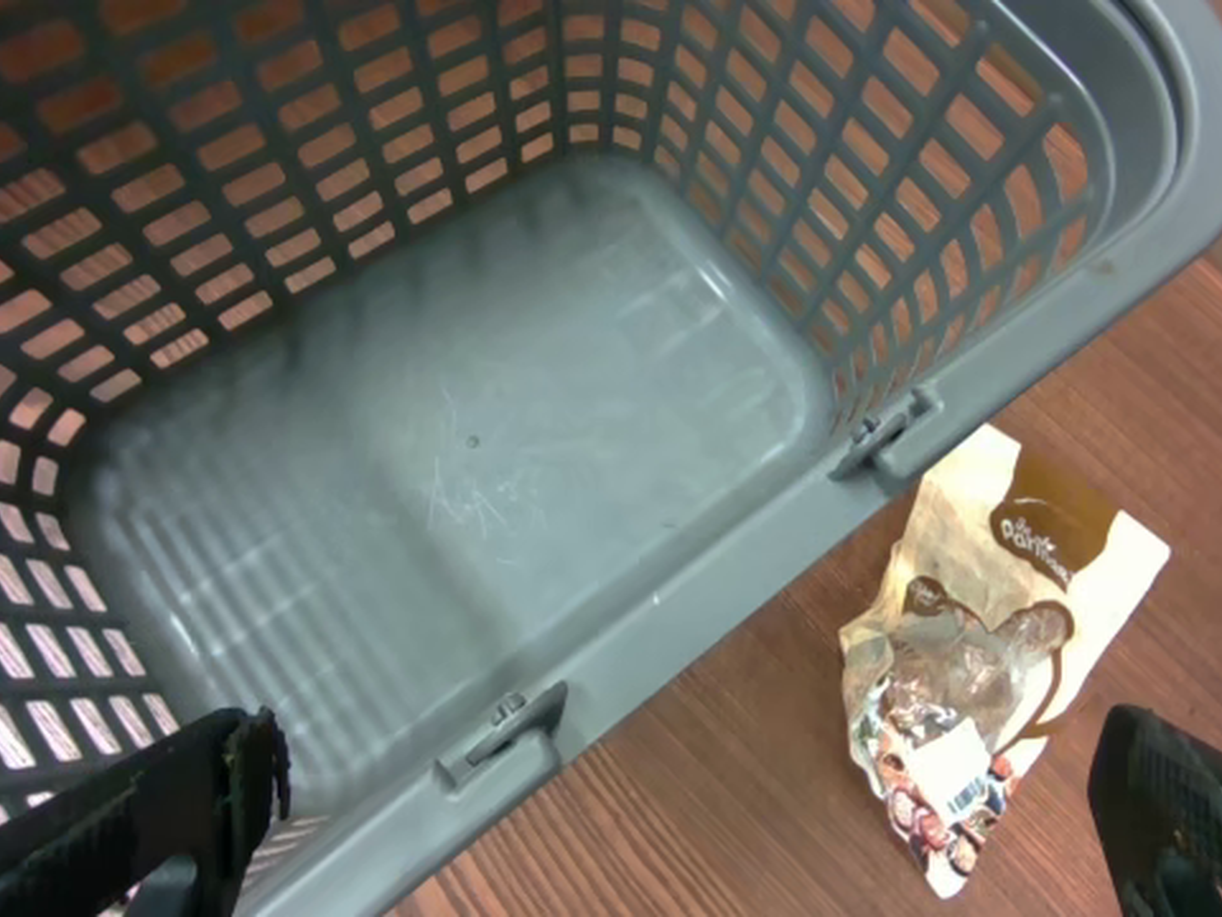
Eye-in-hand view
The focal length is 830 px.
Question: Would you mind estimating how wide the snack bag is? A rough figure will do.
Answer: 12 centimetres.

Question: Give the depth of the snack bag relative to the camera. A rough figure will do.
Answer: 43 centimetres.

Question: how long the snack bag in real life
A rough figure will do.
Answer: 20 centimetres.

